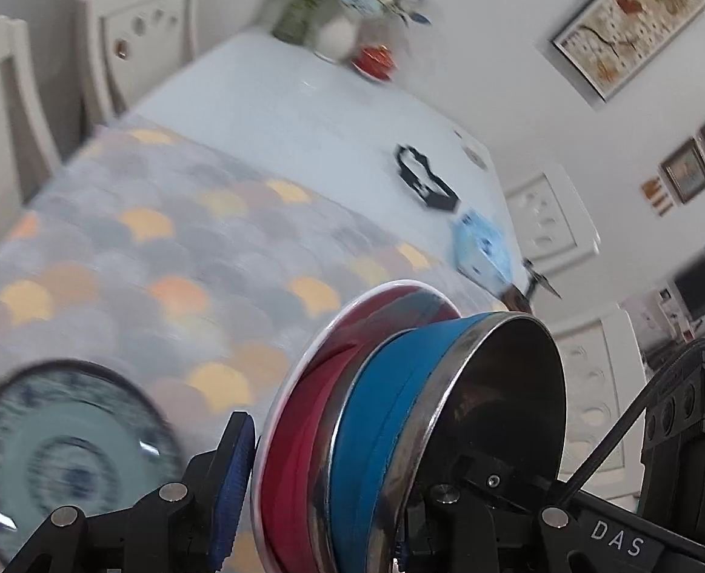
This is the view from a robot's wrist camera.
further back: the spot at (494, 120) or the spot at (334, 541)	the spot at (494, 120)
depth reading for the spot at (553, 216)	86.3 cm
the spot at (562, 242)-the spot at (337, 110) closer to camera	the spot at (337, 110)
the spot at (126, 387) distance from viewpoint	23.0 cm
